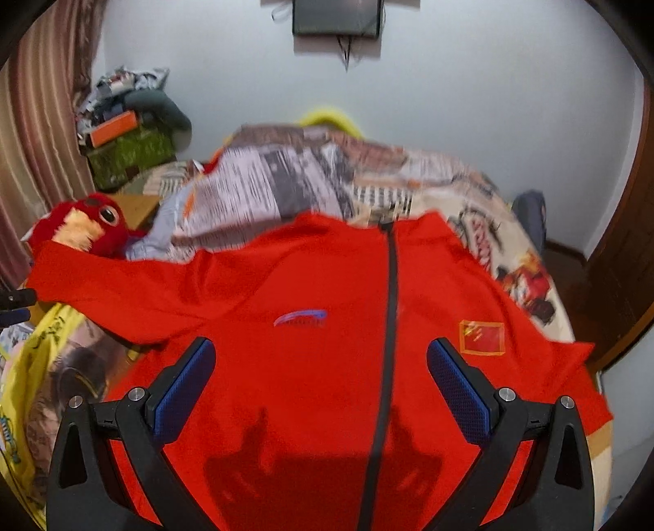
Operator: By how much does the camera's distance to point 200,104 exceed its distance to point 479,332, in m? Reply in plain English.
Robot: Along the optical axis, point 200,104 is offset behind point 479,332 by 0.851 meters.
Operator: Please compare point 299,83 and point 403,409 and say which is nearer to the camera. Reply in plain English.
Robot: Weighing point 299,83 against point 403,409 for camera distance, the nearer is point 403,409.
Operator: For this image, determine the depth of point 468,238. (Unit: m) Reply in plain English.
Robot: The depth of point 468,238 is 0.364 meters.
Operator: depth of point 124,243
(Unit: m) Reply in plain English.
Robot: In camera coordinates, point 124,243 has a depth of 0.411 meters.
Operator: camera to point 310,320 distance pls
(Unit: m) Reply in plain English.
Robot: From the lens, point 310,320 is about 0.262 meters away.
